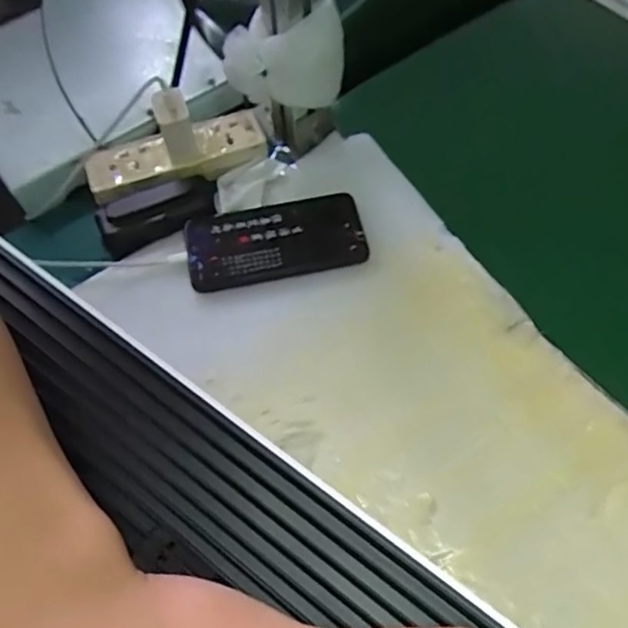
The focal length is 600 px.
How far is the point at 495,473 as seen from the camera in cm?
43.2

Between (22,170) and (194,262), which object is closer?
(194,262)

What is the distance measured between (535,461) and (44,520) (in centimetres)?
35.1

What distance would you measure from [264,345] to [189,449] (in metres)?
0.270

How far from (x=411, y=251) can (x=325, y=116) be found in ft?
0.529

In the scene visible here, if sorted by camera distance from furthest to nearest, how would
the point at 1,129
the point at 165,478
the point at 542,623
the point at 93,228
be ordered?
1. the point at 1,129
2. the point at 93,228
3. the point at 542,623
4. the point at 165,478

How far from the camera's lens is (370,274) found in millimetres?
527

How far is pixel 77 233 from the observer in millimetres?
577

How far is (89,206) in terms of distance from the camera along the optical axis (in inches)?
22.86

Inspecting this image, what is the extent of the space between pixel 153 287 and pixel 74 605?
1.236 ft

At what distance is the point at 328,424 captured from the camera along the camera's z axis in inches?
18.30

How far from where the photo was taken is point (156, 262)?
532 mm

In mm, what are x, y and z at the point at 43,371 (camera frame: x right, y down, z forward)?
(-113, 24, 250)

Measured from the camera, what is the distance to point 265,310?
517 millimetres

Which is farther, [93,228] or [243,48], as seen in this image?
[93,228]

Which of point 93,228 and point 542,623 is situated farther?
point 93,228

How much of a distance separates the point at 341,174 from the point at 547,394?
267mm

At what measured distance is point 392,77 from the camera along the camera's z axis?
0.679 meters

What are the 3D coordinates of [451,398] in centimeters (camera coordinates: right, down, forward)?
(10.7, 6.6, 46.3)

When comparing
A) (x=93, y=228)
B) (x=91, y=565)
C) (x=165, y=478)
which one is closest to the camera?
(x=91, y=565)

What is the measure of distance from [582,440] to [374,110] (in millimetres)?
399

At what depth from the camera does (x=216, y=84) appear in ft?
2.085

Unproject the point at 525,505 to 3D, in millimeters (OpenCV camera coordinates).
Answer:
(149, 135, 422)
